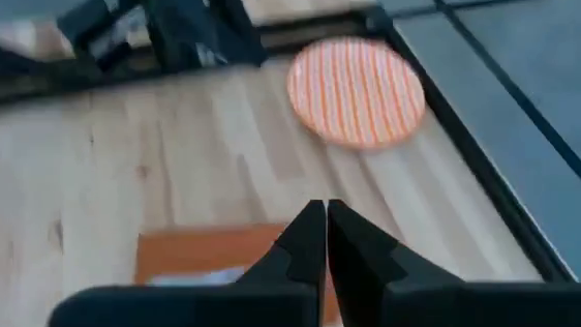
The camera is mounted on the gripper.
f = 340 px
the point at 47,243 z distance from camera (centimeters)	38.8
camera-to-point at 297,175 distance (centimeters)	45.5
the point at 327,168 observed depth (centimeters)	46.4
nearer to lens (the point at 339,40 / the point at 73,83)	point at 73,83
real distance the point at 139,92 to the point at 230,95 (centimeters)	13.5
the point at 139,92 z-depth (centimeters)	50.1
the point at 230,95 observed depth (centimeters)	51.1
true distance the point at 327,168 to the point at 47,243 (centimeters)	35.3
